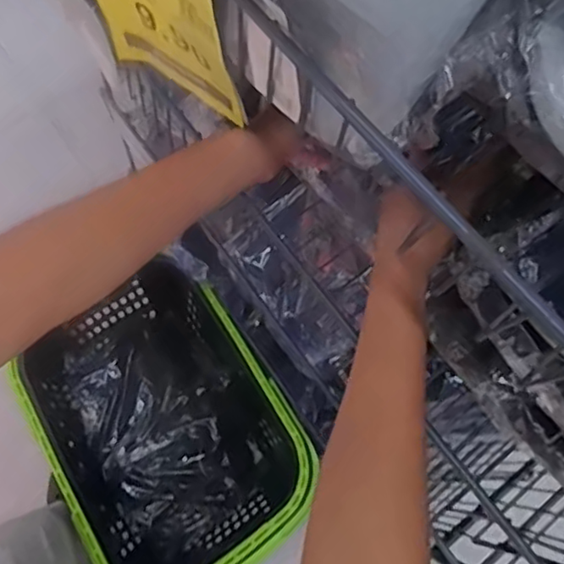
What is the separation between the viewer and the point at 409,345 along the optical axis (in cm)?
45.6

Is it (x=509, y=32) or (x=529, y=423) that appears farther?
(x=529, y=423)

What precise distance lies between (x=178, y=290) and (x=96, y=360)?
0.248 meters

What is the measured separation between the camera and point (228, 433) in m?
1.201

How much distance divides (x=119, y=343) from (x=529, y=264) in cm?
94.7

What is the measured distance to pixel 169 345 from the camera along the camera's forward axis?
1308 mm

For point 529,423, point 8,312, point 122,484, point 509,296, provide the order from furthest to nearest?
1. point 122,484
2. point 529,423
3. point 509,296
4. point 8,312

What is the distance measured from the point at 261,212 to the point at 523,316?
1.421 ft

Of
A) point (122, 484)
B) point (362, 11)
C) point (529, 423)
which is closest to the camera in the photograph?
point (362, 11)

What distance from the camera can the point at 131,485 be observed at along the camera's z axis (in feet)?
3.649

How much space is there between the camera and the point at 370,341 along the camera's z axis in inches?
18.44

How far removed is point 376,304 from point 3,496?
1240 millimetres

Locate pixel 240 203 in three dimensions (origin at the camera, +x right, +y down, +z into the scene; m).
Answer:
(-0.061, -0.115, 0.861)

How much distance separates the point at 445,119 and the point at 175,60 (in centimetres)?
24.1

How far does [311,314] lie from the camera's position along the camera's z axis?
86.3 centimetres

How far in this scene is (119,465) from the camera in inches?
43.41

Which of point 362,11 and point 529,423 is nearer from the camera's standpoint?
point 362,11

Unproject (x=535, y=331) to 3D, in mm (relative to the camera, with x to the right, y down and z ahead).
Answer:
(194, 33, 502)

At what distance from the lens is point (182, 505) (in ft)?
3.801

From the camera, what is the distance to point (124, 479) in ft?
3.651

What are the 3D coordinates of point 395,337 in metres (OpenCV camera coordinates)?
(0.080, 0.036, 0.460)

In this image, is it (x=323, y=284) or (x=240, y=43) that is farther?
(x=323, y=284)

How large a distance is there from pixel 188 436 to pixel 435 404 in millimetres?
428
